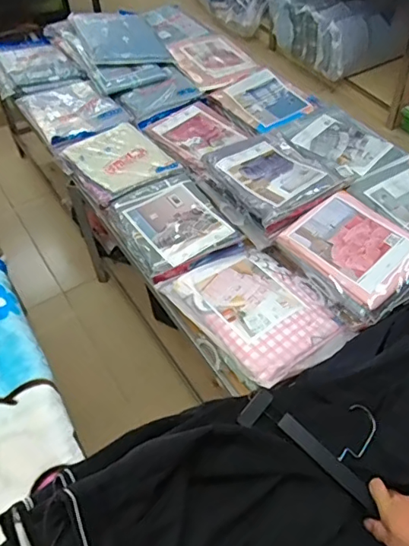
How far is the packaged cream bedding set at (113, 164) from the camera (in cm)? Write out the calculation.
Endpoints: (59, 154), (181, 168)
Real size ≈ 38.5 cm
Size in the image = √((181 − 59)² + (168 − 154)²) = 123 px
Focal length ≈ 500 px
Distance = focal length × real size / size in the image = 500 × 38.5 / 123 = 156.5 cm
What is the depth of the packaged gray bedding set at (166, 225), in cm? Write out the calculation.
Endpoints: (126, 247), (211, 202)
Real size ≈ 26.9 cm
Size in the image = √((211 − 126)² + (247 − 202)²) = 96 px
Distance = focal length × real size / size in the image = 500 × 26.9 / 96 = 140.1 cm
